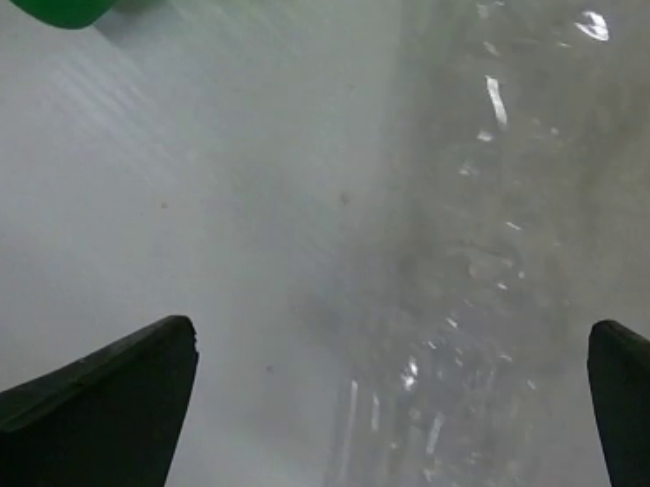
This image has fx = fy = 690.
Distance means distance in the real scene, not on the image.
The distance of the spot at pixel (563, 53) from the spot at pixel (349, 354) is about 10.9 cm.
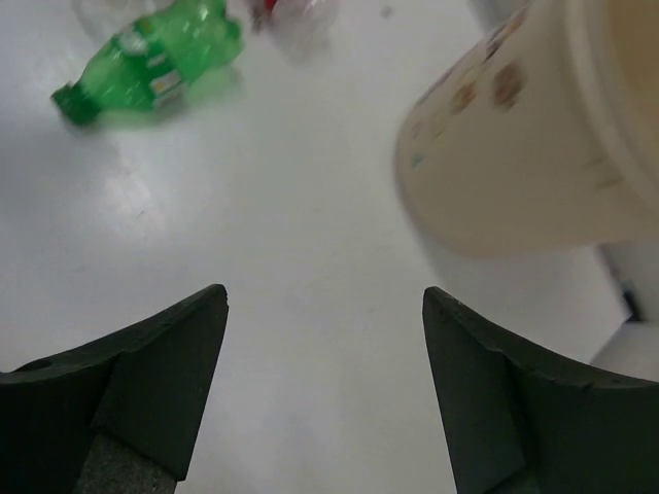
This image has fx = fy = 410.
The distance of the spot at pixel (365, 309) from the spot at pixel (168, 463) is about 30.4 cm.
